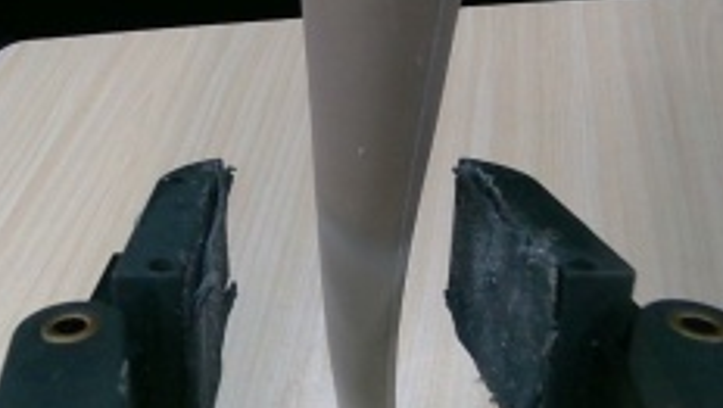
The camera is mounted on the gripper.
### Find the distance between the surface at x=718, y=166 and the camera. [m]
approx. 0.347 m

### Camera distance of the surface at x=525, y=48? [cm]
approx. 42.7 cm

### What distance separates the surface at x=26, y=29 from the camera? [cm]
approx. 131.0 cm

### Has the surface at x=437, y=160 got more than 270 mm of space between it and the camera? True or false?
true

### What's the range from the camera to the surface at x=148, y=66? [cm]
approx. 48.7 cm

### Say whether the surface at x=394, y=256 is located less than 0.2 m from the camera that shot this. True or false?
true

